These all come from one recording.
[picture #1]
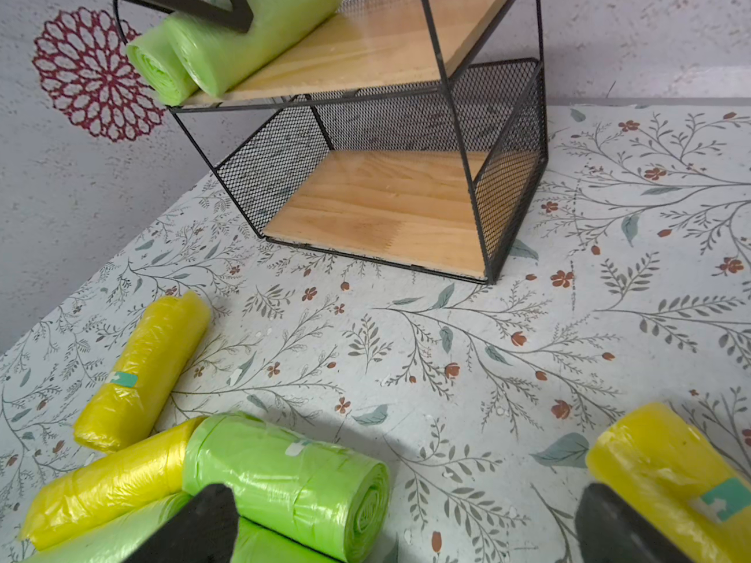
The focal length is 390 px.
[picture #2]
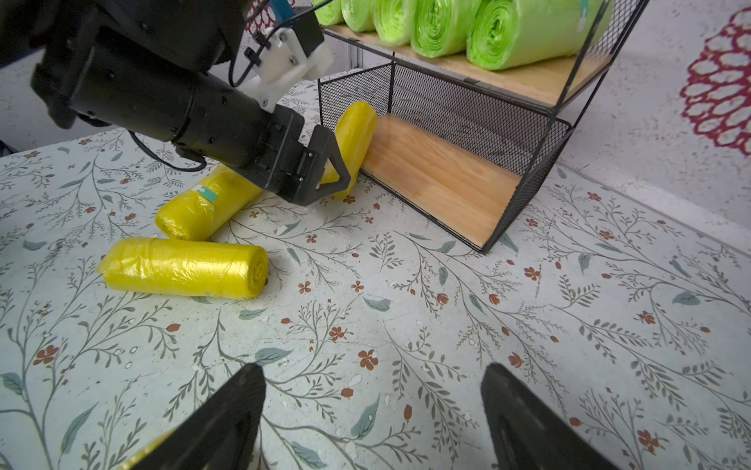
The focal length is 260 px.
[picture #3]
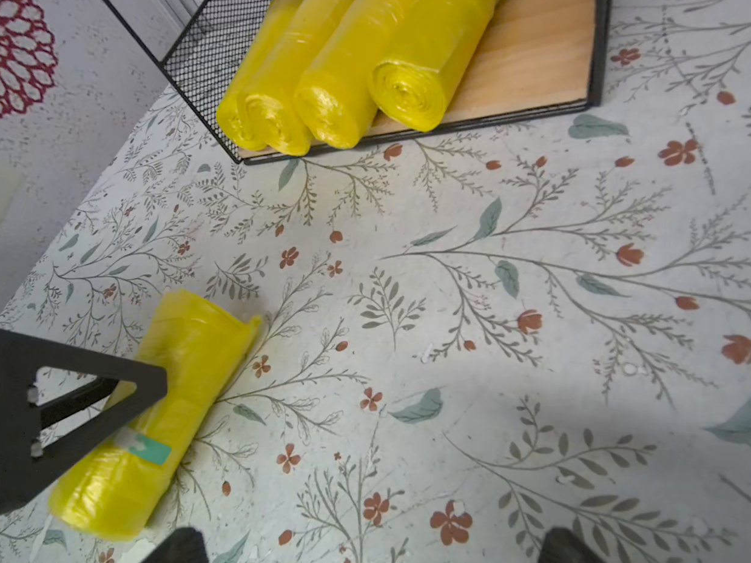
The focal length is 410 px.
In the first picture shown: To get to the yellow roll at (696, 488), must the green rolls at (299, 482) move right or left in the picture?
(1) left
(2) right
2
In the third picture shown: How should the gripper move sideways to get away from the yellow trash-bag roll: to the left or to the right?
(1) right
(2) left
1
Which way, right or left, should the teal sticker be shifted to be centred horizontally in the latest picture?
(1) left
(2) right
2
